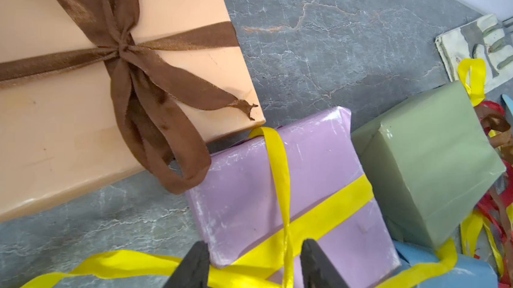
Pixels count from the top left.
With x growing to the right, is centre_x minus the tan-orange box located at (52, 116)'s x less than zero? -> no
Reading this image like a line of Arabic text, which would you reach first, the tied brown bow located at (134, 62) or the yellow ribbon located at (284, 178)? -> the yellow ribbon
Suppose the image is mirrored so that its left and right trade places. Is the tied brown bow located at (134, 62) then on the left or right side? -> right
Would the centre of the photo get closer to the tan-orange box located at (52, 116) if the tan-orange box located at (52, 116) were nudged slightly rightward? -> yes
